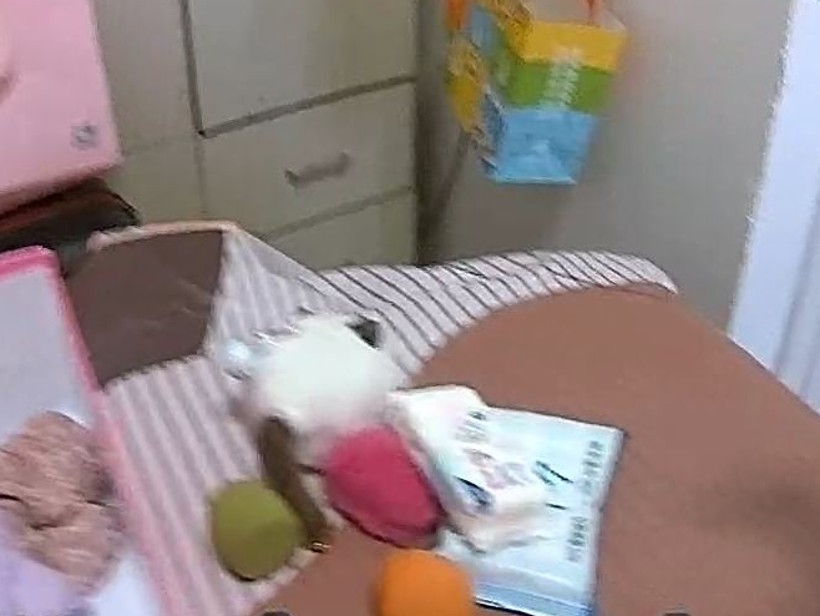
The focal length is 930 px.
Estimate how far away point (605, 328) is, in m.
0.584
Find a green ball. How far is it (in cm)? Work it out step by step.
Position in the image: (253, 525)
Opposite edges: (238, 481), (271, 576)
Size in pixels = sqrt((271 - 238)**2 + (576 - 481)**2) = 101 px
Physical size ~ 4.5 cm
Distance from the camera = focal length * physical size / size in pixels = 930 * 4.5 / 101 = 41.4 cm
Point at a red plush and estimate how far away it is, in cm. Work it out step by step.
Position in the image: (380, 484)
Opposite edges: (340, 515), (423, 469)
Size in pixels = sqrt((423 - 340)**2 + (515 - 469)**2) = 95 px
Physical size ~ 4.5 cm
Distance from the camera = focal length * physical size / size in pixels = 930 * 4.5 / 95 = 44.1 cm
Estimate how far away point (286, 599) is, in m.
0.405
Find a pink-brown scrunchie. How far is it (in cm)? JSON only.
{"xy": [51, 469], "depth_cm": 39.9}
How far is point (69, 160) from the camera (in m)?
0.896
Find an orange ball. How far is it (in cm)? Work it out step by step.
Position in the image: (424, 600)
Opposite edges: (373, 604), (475, 604)
Size in pixels = 475 - 373 = 102 px
Physical size ~ 4.3 cm
Distance from the camera = focal length * physical size / size in pixels = 930 * 4.3 / 102 = 39.2 cm
